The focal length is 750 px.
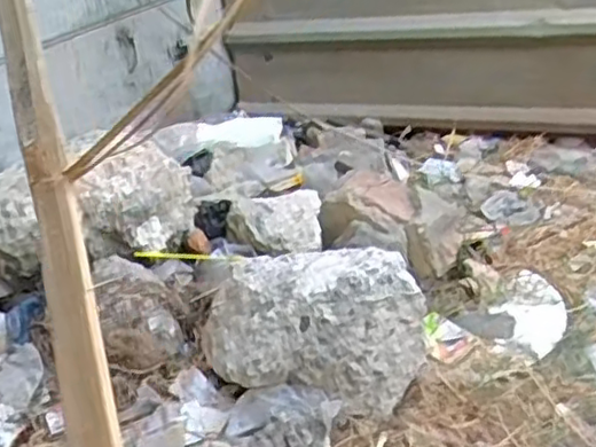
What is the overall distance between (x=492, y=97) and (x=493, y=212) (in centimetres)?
46.8

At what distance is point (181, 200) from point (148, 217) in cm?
11.5

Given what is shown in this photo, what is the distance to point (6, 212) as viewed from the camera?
132.7cm

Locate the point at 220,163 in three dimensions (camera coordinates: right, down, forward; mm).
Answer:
(-181, -141, 1744)

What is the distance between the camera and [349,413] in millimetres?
1142

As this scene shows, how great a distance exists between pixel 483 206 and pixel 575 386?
53.9cm

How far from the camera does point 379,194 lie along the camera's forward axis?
1449mm

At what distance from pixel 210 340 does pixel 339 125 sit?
3.110 feet

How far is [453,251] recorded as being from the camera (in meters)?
1.374

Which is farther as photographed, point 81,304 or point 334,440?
point 334,440

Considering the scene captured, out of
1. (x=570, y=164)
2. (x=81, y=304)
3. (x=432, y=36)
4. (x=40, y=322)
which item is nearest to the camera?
(x=81, y=304)

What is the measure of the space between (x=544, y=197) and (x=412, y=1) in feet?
2.101

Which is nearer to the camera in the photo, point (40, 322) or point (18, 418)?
point (18, 418)

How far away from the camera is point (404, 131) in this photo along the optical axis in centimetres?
198.4

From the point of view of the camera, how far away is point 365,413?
1141 millimetres

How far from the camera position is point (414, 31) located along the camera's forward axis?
77.79 inches

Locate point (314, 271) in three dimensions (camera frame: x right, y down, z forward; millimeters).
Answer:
(25, 72, 1125)

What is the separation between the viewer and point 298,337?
1111mm

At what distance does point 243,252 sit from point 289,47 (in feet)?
2.922

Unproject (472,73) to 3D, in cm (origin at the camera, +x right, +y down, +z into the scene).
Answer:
(45.1, -38.7, 194.3)

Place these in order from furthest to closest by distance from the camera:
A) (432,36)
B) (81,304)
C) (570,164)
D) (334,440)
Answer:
(432,36), (570,164), (334,440), (81,304)

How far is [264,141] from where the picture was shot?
184.9cm
